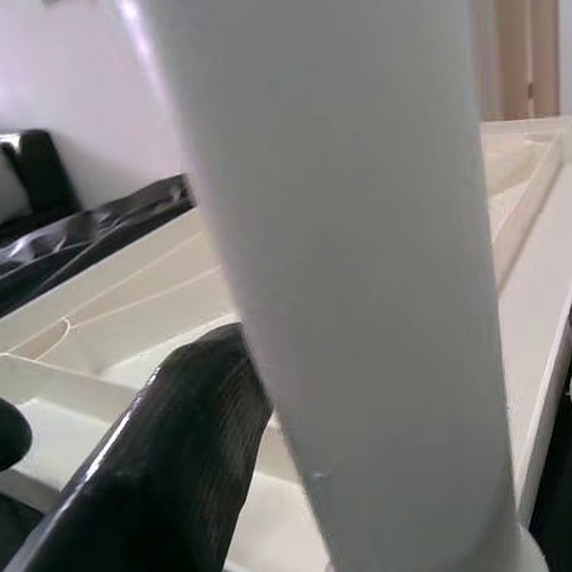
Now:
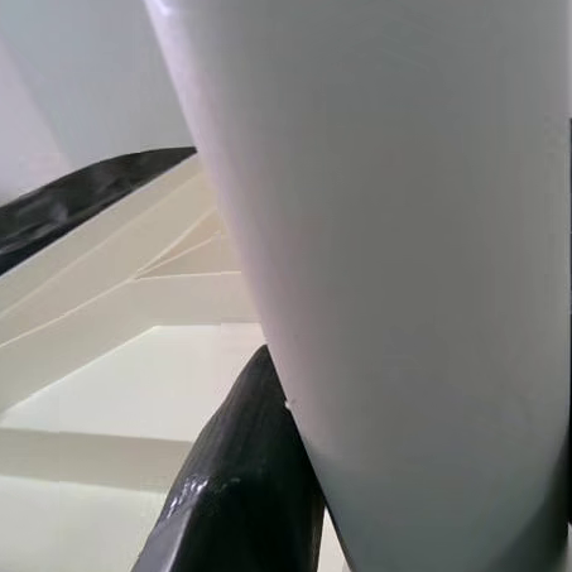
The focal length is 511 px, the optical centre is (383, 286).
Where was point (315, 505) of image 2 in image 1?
on the gripper
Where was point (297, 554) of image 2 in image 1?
on the gripper
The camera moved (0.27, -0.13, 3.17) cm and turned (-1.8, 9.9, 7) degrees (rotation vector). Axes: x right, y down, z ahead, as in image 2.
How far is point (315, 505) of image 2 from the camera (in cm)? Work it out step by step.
Match in image 1: it moves with the camera, so can't triangulate
Depth ≈ 6.5 cm
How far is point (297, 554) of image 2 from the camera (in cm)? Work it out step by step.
Match in image 1: it moves with the camera, so can't triangulate
Depth ≈ 6.0 cm
